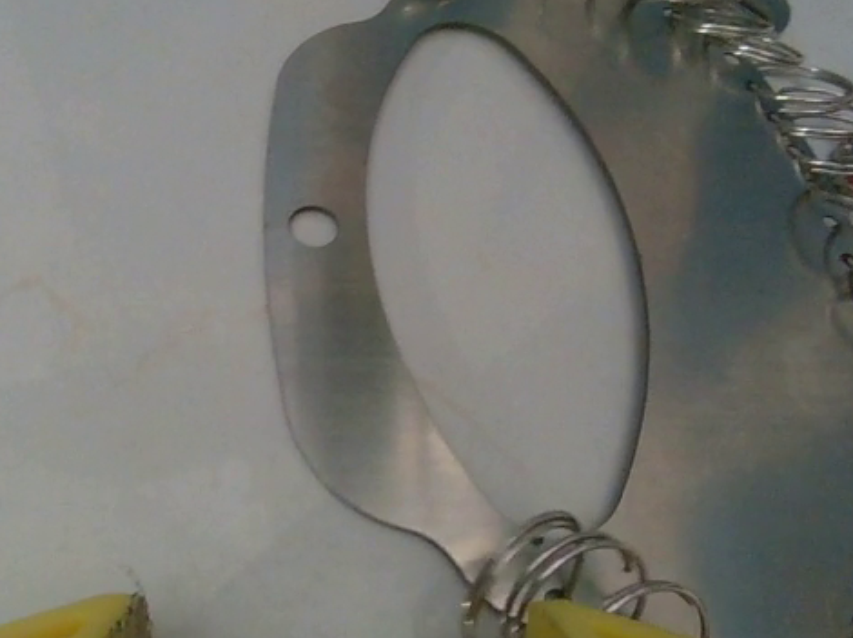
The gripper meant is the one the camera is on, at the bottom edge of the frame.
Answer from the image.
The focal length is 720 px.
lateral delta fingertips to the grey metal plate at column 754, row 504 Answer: 7.1 cm to the right
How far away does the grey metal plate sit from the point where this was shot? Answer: Approx. 12.0 cm
